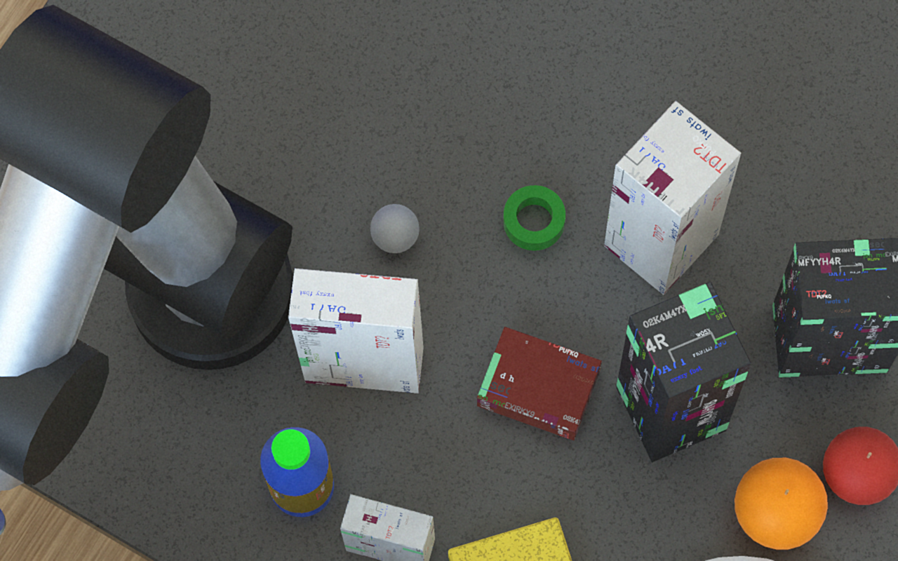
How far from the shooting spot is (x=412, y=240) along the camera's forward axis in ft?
6.81

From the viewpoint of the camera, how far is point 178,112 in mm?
1566

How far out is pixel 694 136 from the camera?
1.92 m

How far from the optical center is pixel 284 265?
2.06 meters

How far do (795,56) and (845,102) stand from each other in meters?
0.06

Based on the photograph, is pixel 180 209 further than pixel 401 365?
No

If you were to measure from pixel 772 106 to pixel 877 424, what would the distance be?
0.30 m

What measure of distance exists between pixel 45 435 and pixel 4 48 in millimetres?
298

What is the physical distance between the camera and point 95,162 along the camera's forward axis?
1548mm

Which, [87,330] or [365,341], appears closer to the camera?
[365,341]

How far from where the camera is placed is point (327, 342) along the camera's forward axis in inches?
76.40

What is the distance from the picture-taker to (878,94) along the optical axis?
2142 mm

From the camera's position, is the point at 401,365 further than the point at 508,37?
No

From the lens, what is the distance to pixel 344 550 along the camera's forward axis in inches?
79.39

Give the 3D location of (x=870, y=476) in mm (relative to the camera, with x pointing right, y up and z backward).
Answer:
(348, -162, -1971)

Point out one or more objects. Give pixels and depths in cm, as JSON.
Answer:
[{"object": "bottle", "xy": [297, 471], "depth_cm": 192.6}]

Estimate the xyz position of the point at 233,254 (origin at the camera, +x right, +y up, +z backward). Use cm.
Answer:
(-17.3, 2.1, -191.7)

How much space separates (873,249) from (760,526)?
246mm
